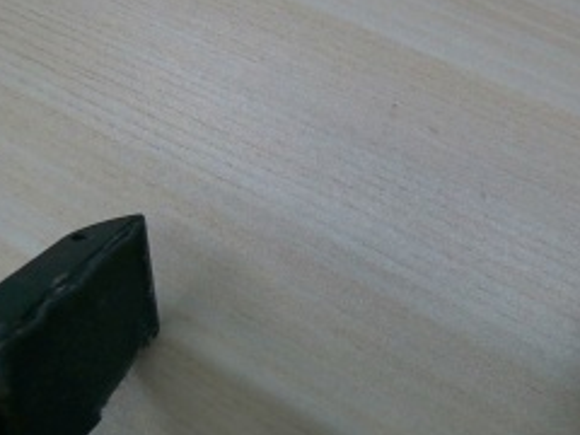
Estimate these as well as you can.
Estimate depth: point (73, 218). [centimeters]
12 cm
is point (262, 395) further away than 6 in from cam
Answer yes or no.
No
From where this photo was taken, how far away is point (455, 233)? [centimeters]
10 cm
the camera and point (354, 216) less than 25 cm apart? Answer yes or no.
Yes
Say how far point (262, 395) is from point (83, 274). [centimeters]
4 cm
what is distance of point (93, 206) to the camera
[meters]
0.12 m
